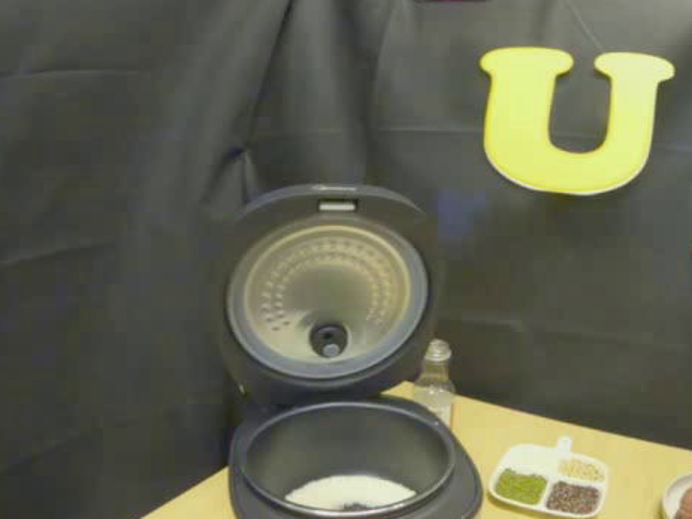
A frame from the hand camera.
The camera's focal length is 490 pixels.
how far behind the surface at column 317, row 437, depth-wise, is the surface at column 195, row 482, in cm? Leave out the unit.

48.5

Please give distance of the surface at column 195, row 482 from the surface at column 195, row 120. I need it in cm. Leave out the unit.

92.8

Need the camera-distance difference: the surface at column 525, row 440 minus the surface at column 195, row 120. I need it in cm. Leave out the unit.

-28.0

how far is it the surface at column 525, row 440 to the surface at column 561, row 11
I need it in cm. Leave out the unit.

95.3

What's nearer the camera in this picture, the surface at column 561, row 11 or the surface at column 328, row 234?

surface at column 328, row 234

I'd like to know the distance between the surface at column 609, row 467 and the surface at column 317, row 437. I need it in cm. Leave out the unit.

48.6

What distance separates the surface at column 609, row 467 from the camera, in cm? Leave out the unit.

61.4

